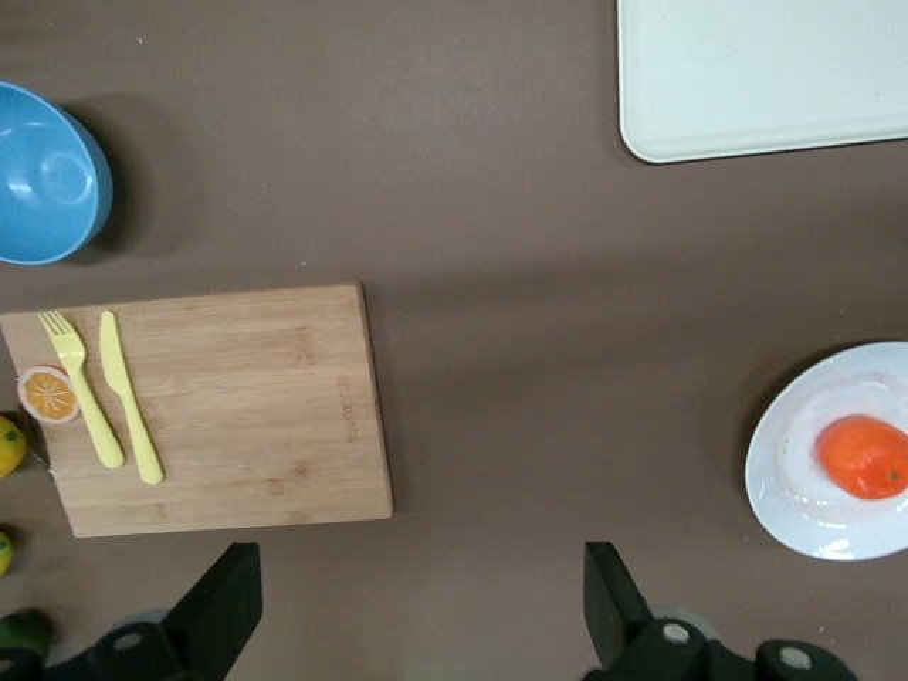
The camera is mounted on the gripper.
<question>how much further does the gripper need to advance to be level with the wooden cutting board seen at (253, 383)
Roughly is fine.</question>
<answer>14 in</answer>
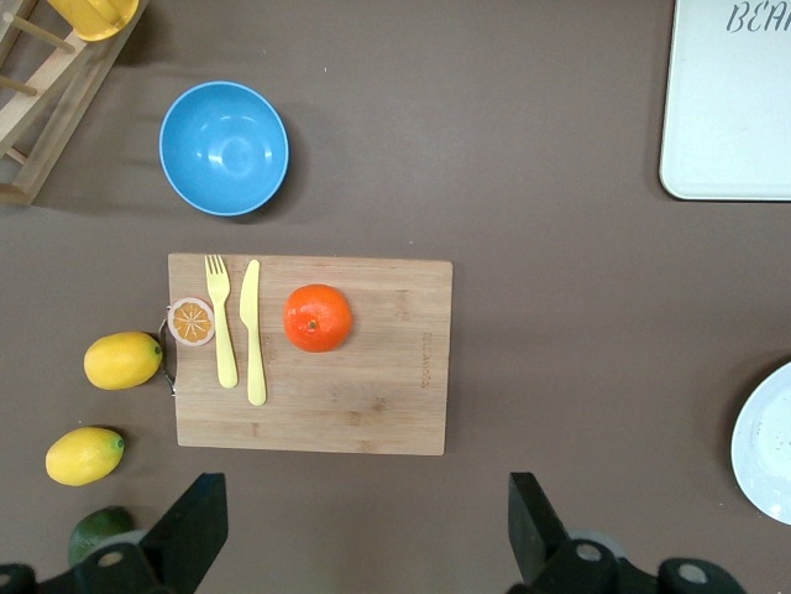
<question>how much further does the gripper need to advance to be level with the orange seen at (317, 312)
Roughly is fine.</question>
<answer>14 in</answer>
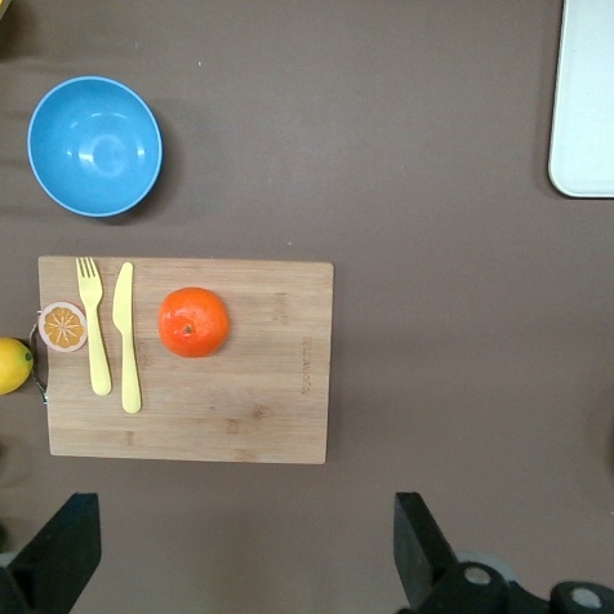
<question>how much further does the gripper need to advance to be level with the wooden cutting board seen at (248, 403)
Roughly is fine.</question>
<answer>16 in</answer>
